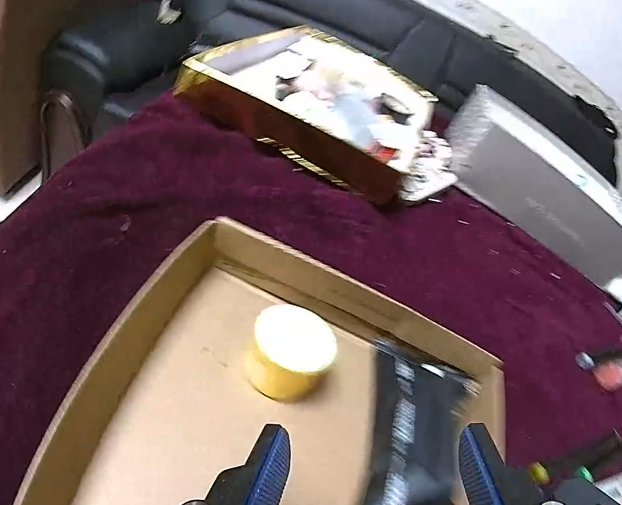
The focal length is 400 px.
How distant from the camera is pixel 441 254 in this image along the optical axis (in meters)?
0.348

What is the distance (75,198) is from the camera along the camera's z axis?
9.21 inches

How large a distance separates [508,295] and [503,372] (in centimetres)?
9.8

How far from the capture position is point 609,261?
42.2 centimetres

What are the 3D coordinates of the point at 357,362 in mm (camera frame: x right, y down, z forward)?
(28, 67, 235)

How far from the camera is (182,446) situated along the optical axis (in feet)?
0.542

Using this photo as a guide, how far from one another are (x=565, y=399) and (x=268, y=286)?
10.77 inches

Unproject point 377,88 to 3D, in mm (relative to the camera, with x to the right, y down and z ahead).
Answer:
(84, -235, 526)

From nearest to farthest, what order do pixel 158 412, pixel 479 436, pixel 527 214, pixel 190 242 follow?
pixel 479 436 < pixel 158 412 < pixel 190 242 < pixel 527 214

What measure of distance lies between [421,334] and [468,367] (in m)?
0.040

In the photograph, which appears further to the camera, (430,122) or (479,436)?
(430,122)

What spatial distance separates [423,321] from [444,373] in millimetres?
33

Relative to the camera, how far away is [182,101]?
342mm

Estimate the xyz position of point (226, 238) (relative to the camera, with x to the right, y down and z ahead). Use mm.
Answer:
(-49, -9, 230)

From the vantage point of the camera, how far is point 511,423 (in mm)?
244

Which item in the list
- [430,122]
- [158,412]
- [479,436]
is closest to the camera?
[479,436]

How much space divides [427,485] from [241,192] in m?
0.235

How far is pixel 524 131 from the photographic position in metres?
0.528

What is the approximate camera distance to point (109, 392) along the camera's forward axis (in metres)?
0.159

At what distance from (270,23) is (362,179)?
46.20 inches

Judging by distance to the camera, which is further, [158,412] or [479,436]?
[158,412]

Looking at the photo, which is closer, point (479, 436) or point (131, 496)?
point (479, 436)

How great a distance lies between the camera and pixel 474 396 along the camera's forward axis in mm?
226
